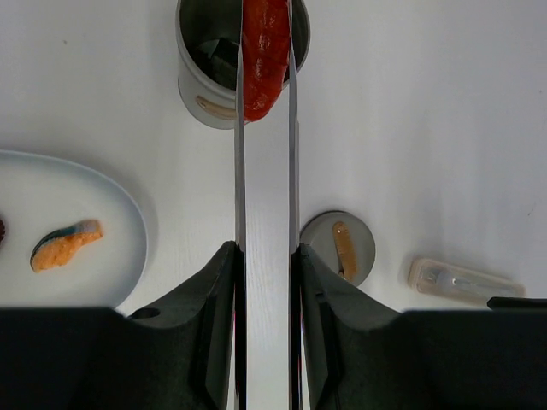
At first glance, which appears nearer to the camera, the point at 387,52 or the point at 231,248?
the point at 231,248

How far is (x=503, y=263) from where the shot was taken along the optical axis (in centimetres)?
52.6

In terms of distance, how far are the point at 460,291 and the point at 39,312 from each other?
556 millimetres

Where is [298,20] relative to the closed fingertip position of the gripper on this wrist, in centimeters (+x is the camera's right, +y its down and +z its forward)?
(2.1, -17.1, 11.8)

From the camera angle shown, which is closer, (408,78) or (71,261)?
(71,261)

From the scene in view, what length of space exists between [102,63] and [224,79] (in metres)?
0.137

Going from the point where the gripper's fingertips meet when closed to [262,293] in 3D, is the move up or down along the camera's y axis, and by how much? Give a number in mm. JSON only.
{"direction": "down", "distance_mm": 90}

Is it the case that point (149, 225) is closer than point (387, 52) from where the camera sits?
Yes

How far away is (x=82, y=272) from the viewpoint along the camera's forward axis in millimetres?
363

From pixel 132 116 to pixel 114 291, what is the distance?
0.195m

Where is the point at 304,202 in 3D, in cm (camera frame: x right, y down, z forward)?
(3.9, -0.7, 43.3)

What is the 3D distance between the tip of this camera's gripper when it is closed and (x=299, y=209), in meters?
0.283

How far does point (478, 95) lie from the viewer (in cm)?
49.4

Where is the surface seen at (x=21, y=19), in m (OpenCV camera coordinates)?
(-0.261, -0.195, 0.341)

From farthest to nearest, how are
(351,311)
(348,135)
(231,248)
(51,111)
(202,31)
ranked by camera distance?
(348,135), (51,111), (202,31), (231,248), (351,311)

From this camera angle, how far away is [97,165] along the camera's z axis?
1.206ft

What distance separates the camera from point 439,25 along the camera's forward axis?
0.471m

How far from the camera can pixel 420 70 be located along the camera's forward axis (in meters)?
0.467

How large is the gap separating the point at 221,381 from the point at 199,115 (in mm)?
338

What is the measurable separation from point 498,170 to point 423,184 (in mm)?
140

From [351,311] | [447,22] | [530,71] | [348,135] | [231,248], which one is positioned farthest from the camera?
[530,71]

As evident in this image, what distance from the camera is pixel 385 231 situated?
46.7 centimetres

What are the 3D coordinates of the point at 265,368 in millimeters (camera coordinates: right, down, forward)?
(-12, 210, 433)

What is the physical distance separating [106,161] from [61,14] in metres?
0.158

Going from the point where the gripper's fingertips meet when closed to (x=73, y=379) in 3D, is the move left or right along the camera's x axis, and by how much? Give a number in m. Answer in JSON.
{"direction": "left", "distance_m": 0.017}

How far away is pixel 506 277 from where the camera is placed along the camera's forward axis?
0.529 m

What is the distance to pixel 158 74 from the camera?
378 mm
